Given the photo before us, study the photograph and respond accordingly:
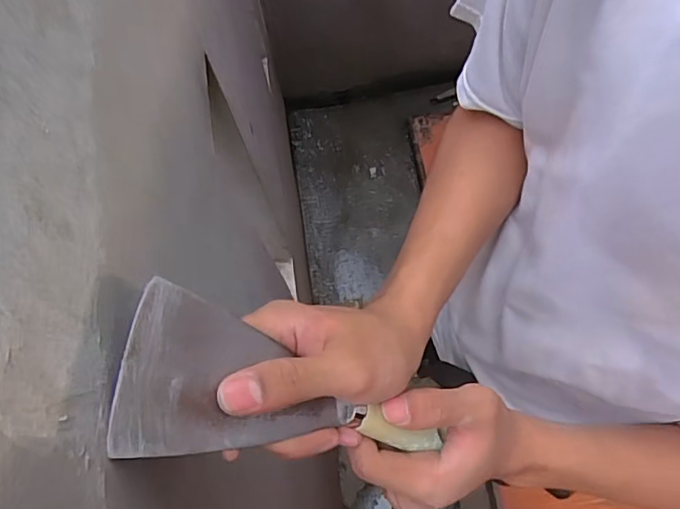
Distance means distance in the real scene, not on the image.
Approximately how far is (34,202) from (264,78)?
45.91 inches

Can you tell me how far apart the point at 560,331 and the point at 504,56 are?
0.196m

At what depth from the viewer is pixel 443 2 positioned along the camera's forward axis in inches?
60.24

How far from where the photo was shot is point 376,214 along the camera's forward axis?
1.682 metres

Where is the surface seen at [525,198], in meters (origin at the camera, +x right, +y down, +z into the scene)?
(0.138, -0.042, 0.388)

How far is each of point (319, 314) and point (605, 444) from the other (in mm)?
222

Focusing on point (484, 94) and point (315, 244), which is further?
point (315, 244)

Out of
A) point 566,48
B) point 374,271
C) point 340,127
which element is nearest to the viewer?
point 566,48

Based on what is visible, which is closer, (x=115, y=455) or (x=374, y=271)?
(x=115, y=455)

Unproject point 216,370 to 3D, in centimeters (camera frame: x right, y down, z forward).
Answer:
(-5.4, 5.1, 23.1)

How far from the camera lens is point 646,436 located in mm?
354

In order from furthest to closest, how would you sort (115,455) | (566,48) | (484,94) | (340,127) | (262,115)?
(340,127) > (262,115) > (484,94) > (566,48) > (115,455)

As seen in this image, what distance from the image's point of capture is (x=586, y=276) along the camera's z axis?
319 mm

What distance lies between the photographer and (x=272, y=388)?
0.231 m

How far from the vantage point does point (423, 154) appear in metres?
1.729

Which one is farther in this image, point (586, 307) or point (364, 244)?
point (364, 244)

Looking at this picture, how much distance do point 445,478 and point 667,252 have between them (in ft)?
0.529

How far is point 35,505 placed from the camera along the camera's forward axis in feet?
0.483

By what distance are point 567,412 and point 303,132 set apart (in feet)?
4.984

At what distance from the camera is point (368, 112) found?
1.818m

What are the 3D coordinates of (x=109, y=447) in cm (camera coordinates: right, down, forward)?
(-8.5, 7.1, 19.2)

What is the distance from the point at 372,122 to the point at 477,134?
1.468 metres

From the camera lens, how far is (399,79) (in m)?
1.788
